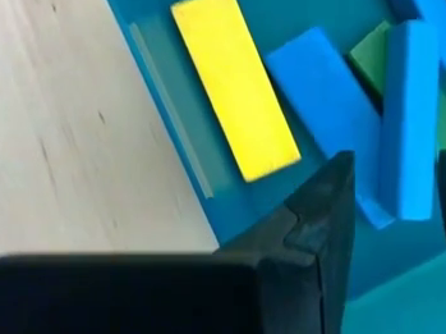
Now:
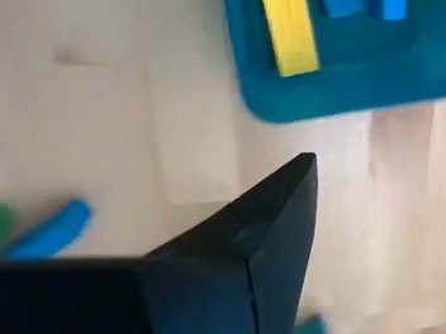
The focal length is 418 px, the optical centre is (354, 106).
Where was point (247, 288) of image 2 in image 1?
on the gripper
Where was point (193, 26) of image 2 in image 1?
hidden
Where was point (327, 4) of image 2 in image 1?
[376, 213]
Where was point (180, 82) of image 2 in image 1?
out of view
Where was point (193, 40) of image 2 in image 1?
hidden
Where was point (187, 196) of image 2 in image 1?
out of view
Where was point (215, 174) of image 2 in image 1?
out of view
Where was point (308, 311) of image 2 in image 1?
out of view
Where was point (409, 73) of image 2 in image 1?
out of view
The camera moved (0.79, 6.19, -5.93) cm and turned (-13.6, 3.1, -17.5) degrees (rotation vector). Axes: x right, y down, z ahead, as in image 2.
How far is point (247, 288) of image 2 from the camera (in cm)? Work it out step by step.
In image 1: it moves with the camera, so can't triangulate
Depth by eye ~ 6.1 cm
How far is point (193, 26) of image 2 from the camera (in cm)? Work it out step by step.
In image 1: hidden, so can't triangulate
Depth by eye ~ 24.6 cm
